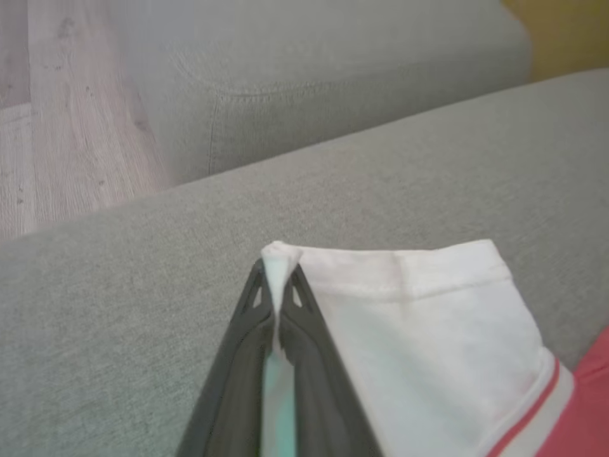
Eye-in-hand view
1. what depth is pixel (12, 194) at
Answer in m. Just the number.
0.569
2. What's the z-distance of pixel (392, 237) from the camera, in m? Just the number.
0.181
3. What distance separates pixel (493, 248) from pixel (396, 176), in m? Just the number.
0.076
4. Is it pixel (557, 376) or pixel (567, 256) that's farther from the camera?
pixel (567, 256)
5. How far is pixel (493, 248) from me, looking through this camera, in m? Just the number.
0.172
